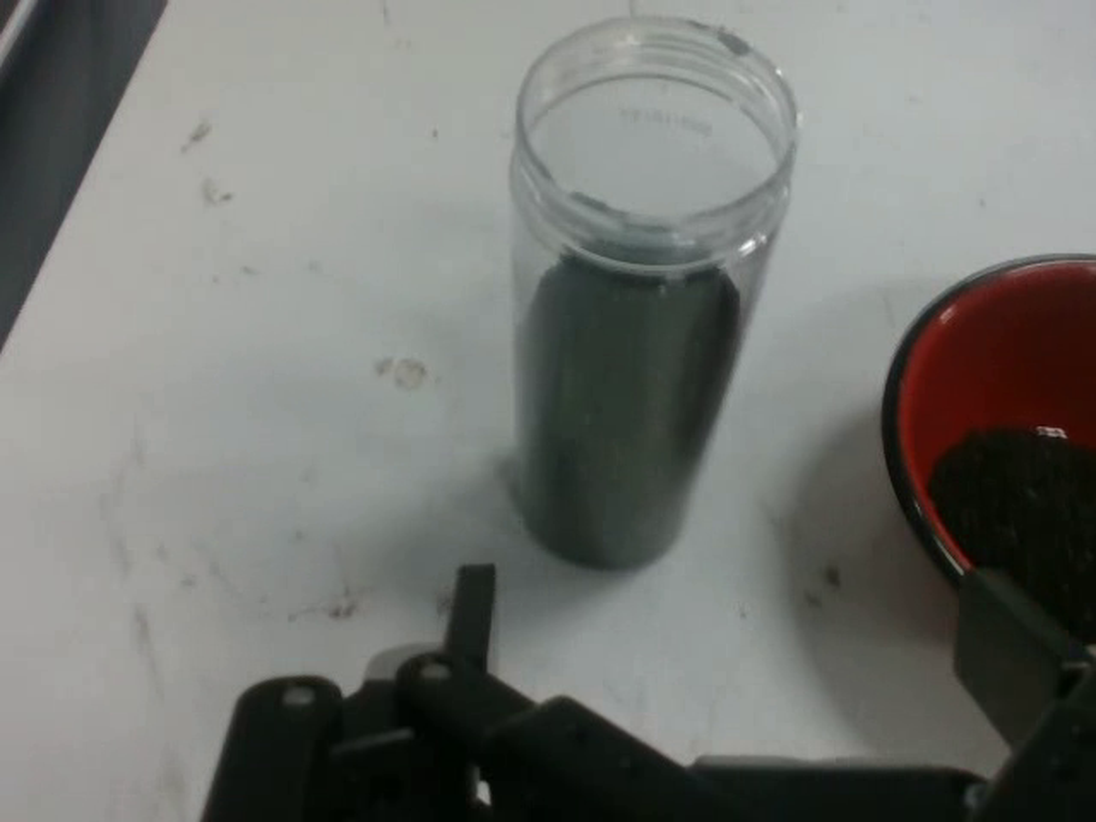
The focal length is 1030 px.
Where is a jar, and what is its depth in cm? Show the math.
Pixel: (636, 341)
Endpoints: (512, 279), (754, 306)
Apparent size = √((754 - 512)² + (306 - 279)²) = 244 px
Actual size ≈ 5.9 cm
Depth = focal length × actual size / apparent size = 1030 × 5.9 / 244 = 24.9 cm
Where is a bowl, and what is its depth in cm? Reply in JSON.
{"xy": [1011, 428], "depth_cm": 37.6}
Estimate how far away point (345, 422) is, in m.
0.39
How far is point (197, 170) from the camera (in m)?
0.45
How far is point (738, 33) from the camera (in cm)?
50.2
